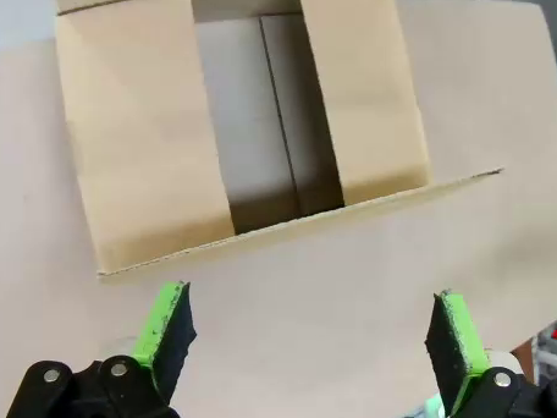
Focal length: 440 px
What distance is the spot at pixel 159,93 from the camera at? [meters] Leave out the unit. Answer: 0.389
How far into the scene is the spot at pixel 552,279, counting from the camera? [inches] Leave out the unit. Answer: 34.2
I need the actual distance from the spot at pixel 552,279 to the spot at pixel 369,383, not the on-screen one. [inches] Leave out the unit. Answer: 21.3
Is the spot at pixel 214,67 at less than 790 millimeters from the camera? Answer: Yes.
